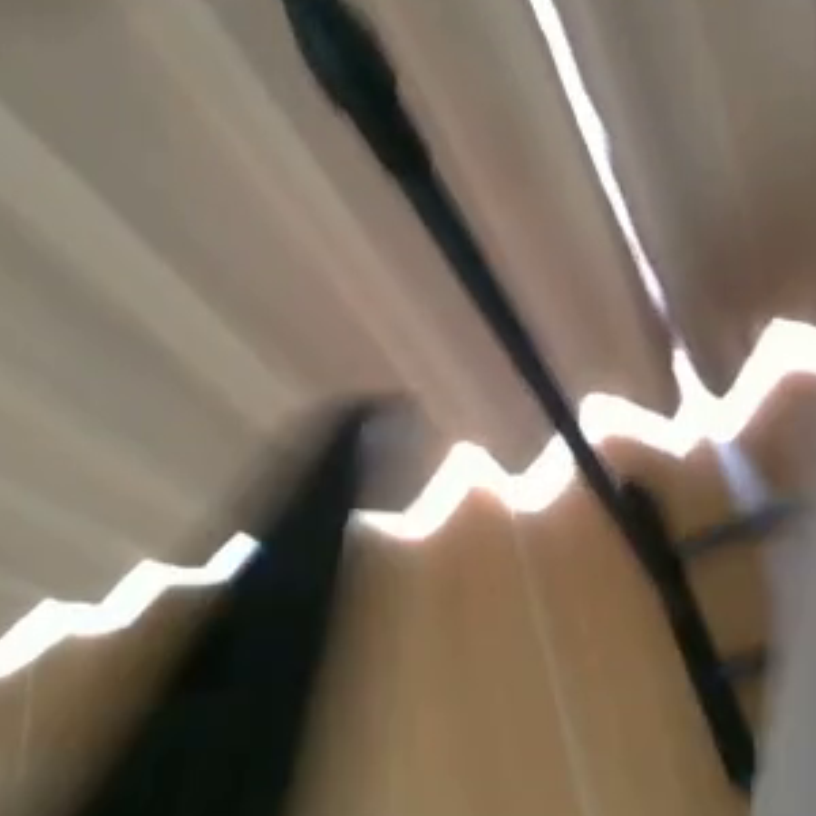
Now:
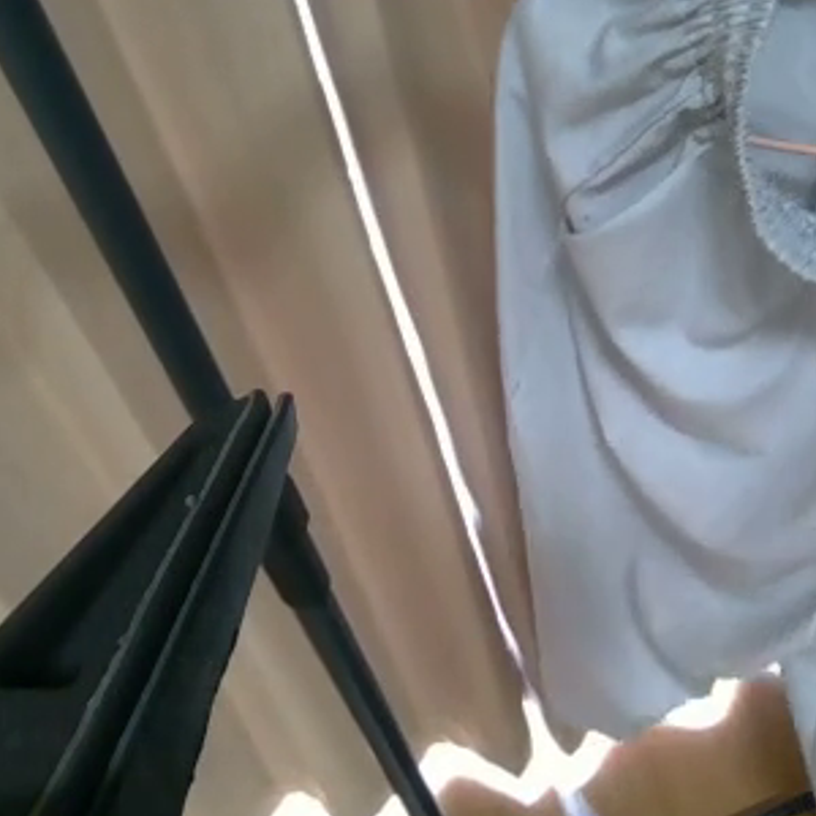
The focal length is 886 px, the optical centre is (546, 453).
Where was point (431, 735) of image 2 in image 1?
[584, 387]
